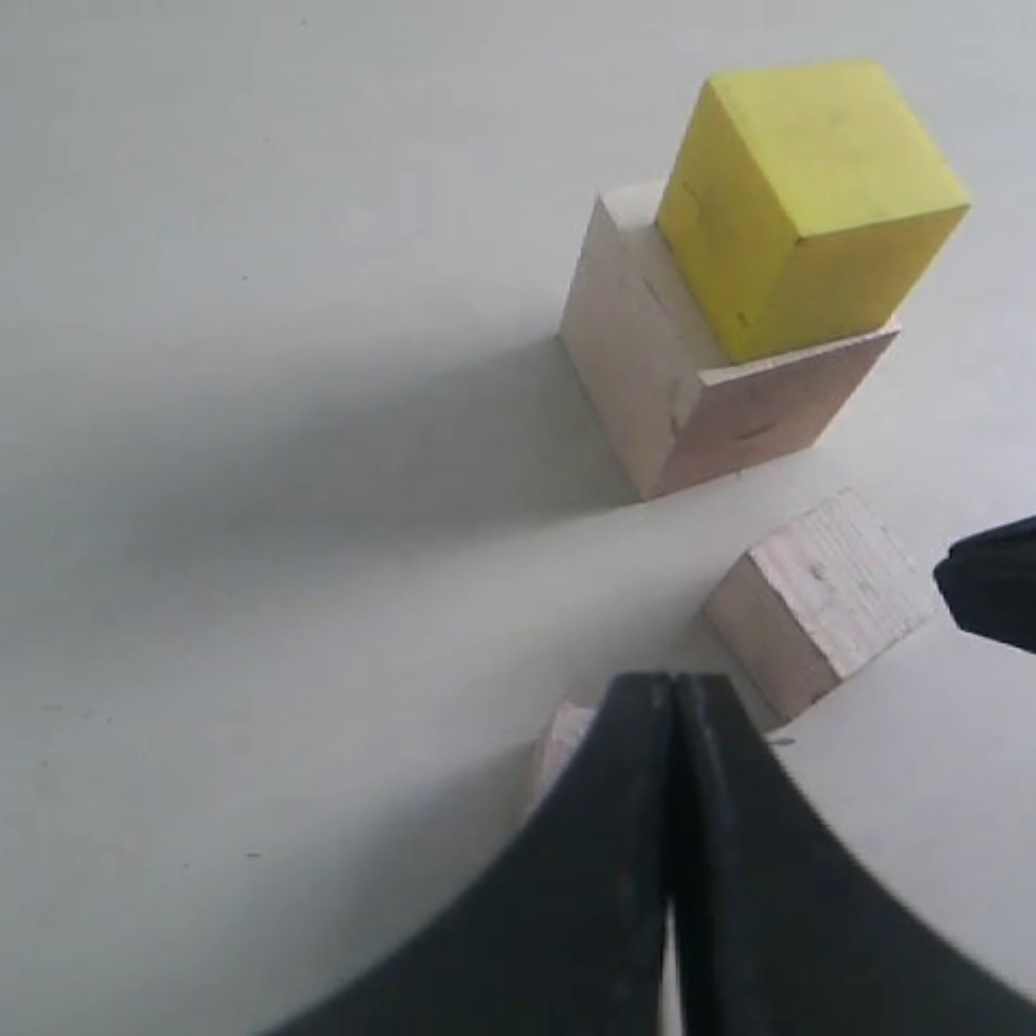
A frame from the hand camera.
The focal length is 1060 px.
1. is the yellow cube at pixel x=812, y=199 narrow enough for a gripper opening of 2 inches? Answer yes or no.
No.
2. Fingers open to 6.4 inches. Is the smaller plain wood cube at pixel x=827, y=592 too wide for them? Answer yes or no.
No.
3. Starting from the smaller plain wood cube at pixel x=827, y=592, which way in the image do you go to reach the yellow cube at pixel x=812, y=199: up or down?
Up.
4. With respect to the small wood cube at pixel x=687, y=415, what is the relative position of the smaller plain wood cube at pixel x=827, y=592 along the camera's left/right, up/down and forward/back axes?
Right by 1.8 inches, then down by 2.2 inches, then back by 0.2 inches.
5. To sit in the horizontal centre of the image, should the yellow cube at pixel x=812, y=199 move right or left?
Left.
